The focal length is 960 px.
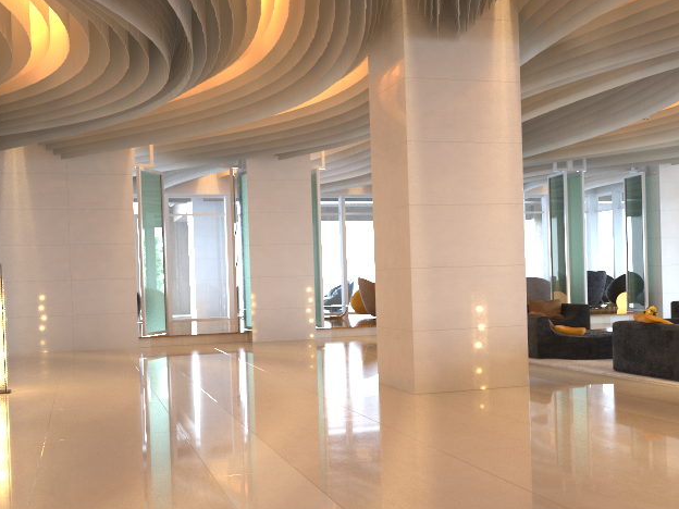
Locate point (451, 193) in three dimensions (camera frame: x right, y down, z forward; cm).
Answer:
(112, -61, 963)

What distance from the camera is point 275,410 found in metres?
8.71

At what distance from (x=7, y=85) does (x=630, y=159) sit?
12700mm

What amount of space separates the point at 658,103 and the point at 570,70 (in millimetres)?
3170

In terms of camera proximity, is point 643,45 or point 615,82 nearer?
point 643,45

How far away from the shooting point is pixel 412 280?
9500mm

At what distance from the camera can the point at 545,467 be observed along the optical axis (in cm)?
562

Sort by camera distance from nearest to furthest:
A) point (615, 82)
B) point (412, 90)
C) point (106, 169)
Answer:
1. point (412, 90)
2. point (615, 82)
3. point (106, 169)

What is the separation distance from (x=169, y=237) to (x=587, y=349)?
15.7 m

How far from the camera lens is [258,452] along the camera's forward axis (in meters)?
6.58

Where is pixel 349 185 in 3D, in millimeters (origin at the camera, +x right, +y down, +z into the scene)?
(280, -1747, 24687)

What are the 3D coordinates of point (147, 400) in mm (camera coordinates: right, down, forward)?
(-1918, 1476, 9880)

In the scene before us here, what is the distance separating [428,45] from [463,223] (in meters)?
1.80

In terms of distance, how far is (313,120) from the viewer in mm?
16095

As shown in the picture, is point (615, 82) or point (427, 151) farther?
point (615, 82)

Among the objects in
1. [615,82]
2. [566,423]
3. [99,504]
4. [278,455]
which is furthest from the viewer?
[615,82]

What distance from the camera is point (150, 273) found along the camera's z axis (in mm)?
18940

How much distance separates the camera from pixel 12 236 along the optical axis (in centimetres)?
1803

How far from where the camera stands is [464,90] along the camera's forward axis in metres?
9.70

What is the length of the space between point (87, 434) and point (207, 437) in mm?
1081

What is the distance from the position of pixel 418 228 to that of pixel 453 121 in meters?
1.15

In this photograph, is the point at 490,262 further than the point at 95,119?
No

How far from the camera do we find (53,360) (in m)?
16.0
